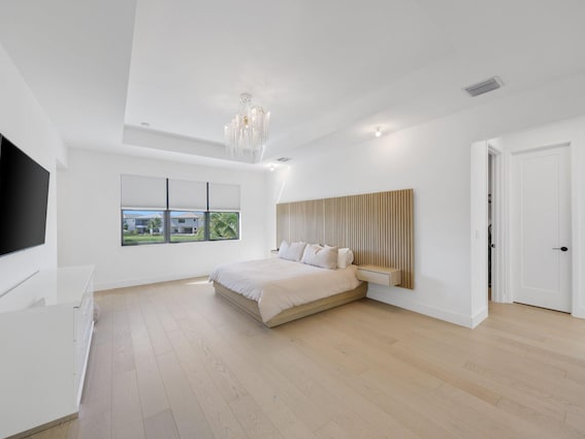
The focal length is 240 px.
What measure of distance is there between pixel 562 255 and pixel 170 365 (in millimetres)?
5172

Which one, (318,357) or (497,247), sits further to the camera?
(497,247)

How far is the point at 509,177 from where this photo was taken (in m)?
4.02

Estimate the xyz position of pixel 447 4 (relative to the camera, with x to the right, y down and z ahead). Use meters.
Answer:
(0.98, -1.37, 1.60)

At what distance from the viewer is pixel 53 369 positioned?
1.50m

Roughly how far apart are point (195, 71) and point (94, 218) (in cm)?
358

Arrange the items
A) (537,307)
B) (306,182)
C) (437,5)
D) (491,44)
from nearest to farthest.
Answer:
1. (437,5)
2. (491,44)
3. (537,307)
4. (306,182)

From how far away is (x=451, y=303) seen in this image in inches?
128

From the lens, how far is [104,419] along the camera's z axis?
1.55m

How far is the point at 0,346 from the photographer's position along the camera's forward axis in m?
1.35

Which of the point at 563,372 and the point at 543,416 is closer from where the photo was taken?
the point at 543,416

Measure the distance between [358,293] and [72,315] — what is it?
3.66 meters

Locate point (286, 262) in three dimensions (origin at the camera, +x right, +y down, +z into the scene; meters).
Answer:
(-0.14, 0.82, 4.60)

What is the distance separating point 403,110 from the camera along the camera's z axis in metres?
3.06

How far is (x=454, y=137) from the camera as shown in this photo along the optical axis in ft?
10.6

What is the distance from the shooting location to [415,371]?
2187 millimetres

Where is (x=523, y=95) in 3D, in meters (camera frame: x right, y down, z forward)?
(2.40, -1.29, 2.66)

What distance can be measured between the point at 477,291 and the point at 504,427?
76.8 inches

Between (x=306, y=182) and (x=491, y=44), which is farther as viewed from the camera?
(x=306, y=182)

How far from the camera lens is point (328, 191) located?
16.1 feet

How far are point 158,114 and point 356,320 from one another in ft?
13.3

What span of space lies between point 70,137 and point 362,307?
17.3 feet

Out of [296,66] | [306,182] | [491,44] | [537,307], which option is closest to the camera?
[491,44]
